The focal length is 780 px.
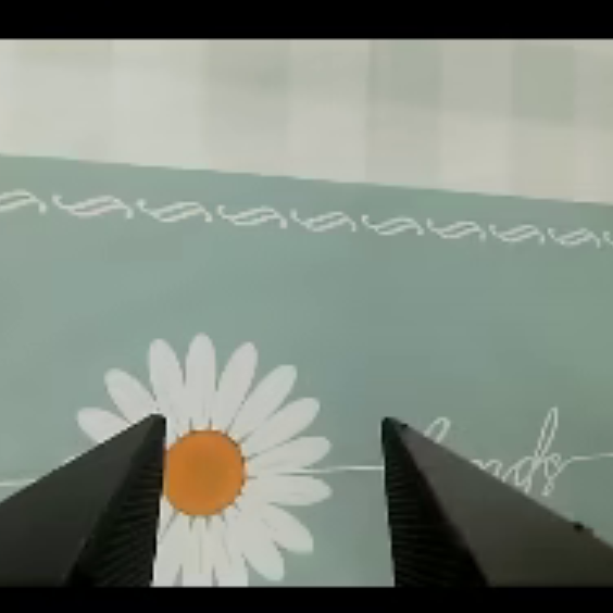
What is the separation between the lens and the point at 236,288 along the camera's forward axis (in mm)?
347

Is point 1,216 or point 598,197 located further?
point 598,197

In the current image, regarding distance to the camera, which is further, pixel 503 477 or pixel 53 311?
pixel 503 477

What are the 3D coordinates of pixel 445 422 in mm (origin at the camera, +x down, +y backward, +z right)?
(56, -381, 67)

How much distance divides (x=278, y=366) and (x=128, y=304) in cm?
7.2

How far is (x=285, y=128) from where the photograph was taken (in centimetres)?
35.6

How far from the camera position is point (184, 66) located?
341 millimetres

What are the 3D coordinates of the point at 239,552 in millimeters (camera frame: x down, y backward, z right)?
(109, -344, -30)

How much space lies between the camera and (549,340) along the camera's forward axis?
0.40m

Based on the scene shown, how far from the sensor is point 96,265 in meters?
0.33

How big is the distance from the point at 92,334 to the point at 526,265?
0.711 ft

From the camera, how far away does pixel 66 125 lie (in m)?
0.32

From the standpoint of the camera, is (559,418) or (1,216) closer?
(1,216)

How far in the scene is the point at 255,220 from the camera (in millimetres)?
351

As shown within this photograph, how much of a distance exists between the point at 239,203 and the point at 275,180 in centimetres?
2.0

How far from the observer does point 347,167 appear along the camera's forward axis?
367 millimetres

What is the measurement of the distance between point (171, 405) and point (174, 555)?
6.5 cm

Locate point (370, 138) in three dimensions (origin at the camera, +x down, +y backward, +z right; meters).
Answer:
(-0.079, -0.371, 0.030)

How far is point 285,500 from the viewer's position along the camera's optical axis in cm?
35.2

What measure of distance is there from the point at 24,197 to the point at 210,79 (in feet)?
0.31

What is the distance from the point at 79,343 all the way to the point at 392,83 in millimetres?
189
